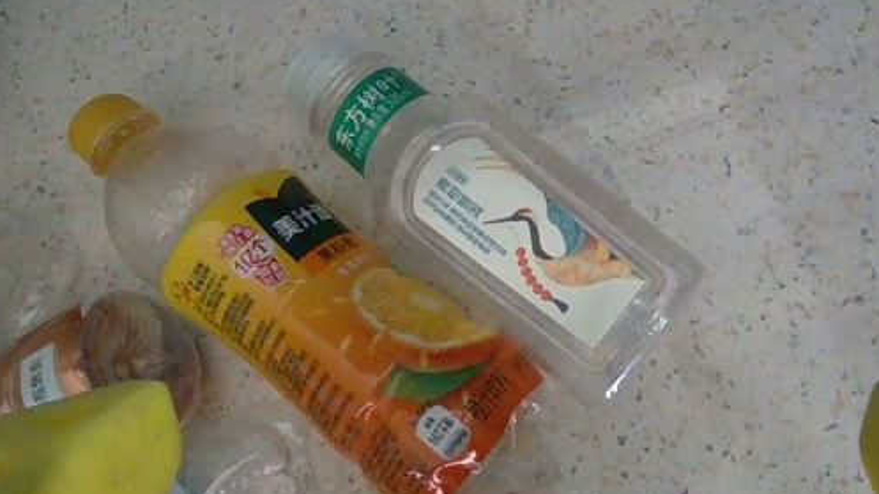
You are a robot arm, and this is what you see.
Operator: Along the camera's left-right direction, which way would the orange juice bottle at (407, 385) have to move to get farther from the bird-labelled bottle at (549, 257): left or right?
1: right 2: left
Robot: 2
Operator: If the arm is centered on the bird-labelled bottle at (549, 257) and needs to be centered on the orange juice bottle at (407, 385), does it move right or left in the camera view?
1: left 2: right
Robot: 1
Operator: Scanning the photo from top to bottom, do you reach the yellow cap at (108, 119) before the orange juice bottle at (407, 385)?
1: no 2: yes
Robot: 2
